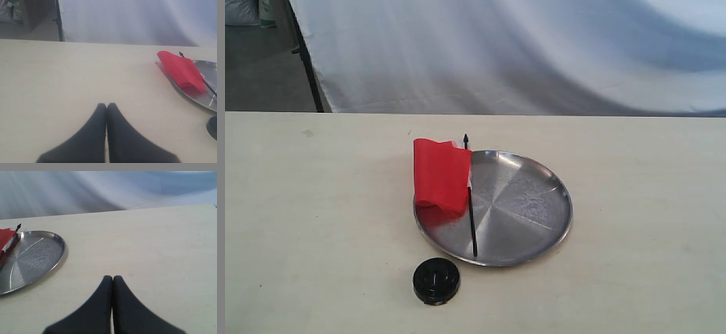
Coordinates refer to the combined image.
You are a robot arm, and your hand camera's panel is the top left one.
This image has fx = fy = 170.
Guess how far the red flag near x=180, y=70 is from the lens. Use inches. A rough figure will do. I'd estimate 18 in.
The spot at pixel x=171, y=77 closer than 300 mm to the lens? No
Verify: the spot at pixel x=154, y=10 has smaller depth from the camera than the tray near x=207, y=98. No
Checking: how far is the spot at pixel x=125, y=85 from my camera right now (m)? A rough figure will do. That's 0.45 m.
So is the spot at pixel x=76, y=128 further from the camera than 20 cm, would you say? Yes
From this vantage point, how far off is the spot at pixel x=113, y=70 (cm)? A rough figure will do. Close to 51 cm.
